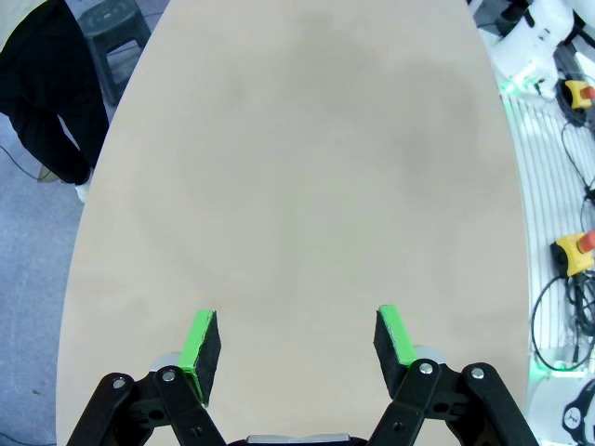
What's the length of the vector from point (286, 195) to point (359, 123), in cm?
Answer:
14.6 centimetres
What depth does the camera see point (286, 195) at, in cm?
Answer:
39.2 centimetres
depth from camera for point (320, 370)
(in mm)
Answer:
340 millimetres
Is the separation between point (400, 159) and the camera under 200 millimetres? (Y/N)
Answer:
N
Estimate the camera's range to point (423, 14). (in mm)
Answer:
526 millimetres
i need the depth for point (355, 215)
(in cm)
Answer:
39.3 centimetres
